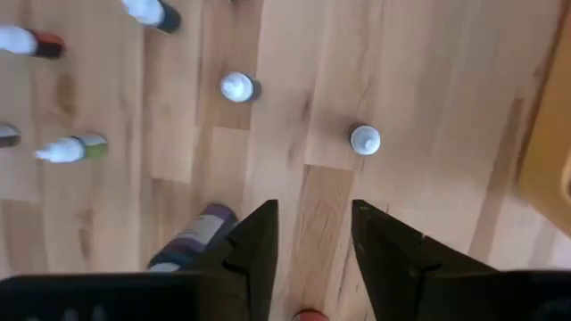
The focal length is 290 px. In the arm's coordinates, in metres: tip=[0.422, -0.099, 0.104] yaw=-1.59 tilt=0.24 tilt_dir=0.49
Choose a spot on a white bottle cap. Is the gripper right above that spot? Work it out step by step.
White bottle cap: pixel (366, 136)
Where the gripper would land: (321, 164)
Offset right in the picture ≈ 0.027 m
Offset up in the picture ≈ 0.023 m
Picture right, in the arm's axes = (cos(yaw), sin(yaw)) = (cos(-1.59), sin(-1.59)) = (-0.019, -1.000)
Picture up, in the arm's axes = (-sin(yaw), cos(yaw)) = (1.000, -0.019)
Move = offset right × picture right + offset up × picture up = 0.027 × (-0.019, -1.000) + 0.023 × (1.000, -0.019) = (0.022, -0.027) m
Target = tip + move = (0.422, -0.099) + (0.022, -0.027) = (0.444, -0.126) m
Length of the move = √(0.022² + (-0.027)²) = 0.035 m
Lined up (within 0.02 m)? 0.035 ≥ 0.02, so no
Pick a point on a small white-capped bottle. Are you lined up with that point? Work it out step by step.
Small white-capped bottle: pixel (74, 148)
Where the gripper would land: (321, 164)
Offset right in the picture ≈ -0.174 m
Offset up in the picture ≈ 0.012 m
Picture right, in the arm's axes = (cos(yaw), sin(yaw)) = (cos(-1.59), sin(-1.59)) = (-0.019, -1.000)
Picture up, in the arm's axes = (-sin(yaw), cos(yaw)) = (1.000, -0.019)
Move = offset right × picture right + offset up × picture up = -0.174 × (-0.019, -1.000) + 0.012 × (1.000, -0.019) = (0.015, 0.174) m
Target = tip + move = (0.422, -0.099) + (0.015, 0.174) = (0.437, 0.075) m
Length of the move = √(0.015² + 0.174²) = 0.175 m
Lined up (within 0.02 m)? 0.175 ≥ 0.02, so no
